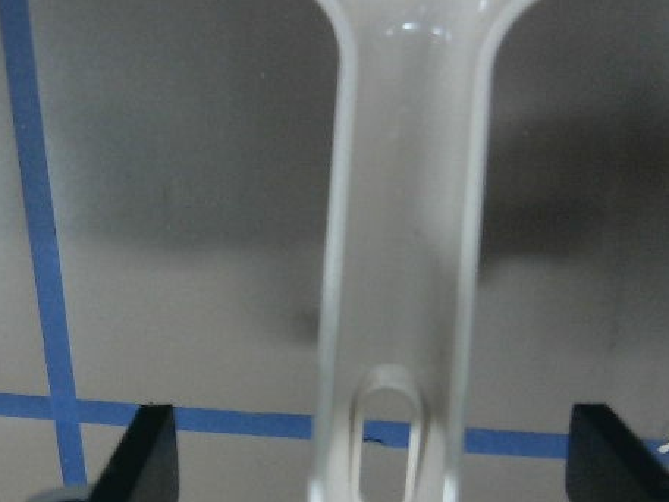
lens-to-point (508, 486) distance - 240 millimetres
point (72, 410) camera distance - 256 millimetres
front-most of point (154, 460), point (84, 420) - point (154, 460)
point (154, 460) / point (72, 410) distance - 153 millimetres
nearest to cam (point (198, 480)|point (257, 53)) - point (257, 53)
